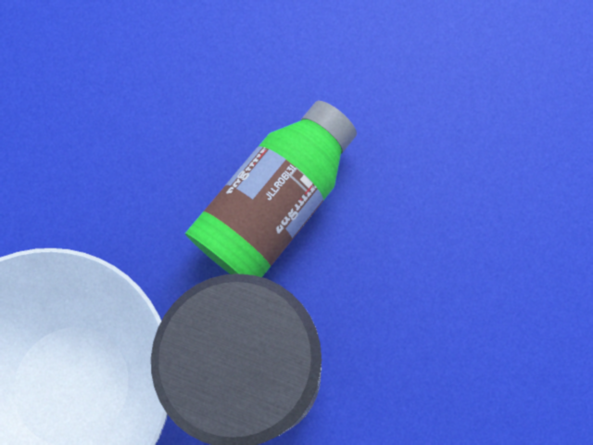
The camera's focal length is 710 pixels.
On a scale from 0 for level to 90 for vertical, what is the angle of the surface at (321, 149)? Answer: ~37°.
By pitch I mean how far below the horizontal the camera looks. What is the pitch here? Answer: ~75°.
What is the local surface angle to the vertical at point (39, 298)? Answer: ~41°.
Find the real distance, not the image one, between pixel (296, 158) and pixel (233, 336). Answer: ~5.0 inches.
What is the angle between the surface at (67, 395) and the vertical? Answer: ~90°.
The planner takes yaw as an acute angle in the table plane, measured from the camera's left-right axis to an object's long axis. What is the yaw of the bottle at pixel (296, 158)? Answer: ~52°.
